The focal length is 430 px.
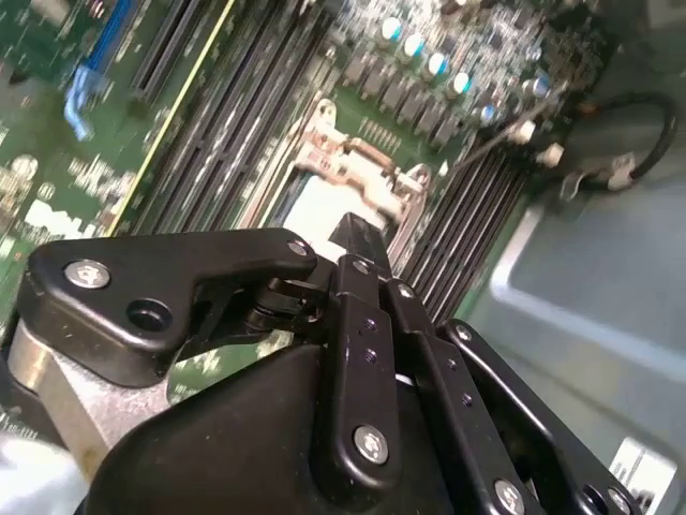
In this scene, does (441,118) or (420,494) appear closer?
(420,494)

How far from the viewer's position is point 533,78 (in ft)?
0.704

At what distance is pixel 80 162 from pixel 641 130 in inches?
9.41

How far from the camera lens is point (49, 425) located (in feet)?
0.221

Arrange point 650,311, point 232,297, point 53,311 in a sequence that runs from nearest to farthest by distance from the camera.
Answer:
point 53,311 < point 232,297 < point 650,311

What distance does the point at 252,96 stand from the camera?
0.594ft

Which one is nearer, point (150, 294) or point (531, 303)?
point (150, 294)

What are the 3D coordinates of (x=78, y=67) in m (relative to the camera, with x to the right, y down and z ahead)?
(-0.095, -0.068, 0.151)

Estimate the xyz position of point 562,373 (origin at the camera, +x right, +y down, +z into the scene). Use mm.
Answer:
(87, 46, 166)

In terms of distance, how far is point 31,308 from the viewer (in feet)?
0.205

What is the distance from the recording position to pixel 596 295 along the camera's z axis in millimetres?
173

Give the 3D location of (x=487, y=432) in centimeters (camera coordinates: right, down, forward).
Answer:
(2.7, 3.3, 7.9)

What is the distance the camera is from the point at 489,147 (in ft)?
0.646

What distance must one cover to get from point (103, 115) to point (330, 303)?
132 mm

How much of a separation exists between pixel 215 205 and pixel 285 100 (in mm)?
55

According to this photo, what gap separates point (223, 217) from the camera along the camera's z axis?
7.34 inches

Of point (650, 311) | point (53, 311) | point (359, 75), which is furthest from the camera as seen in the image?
point (359, 75)

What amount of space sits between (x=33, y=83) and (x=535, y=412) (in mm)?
175

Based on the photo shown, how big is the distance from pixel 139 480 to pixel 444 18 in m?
0.215

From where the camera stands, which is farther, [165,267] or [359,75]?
[359,75]

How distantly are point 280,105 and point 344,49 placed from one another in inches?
1.53

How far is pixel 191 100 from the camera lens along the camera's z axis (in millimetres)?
166

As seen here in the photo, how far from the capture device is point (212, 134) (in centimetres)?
17.9
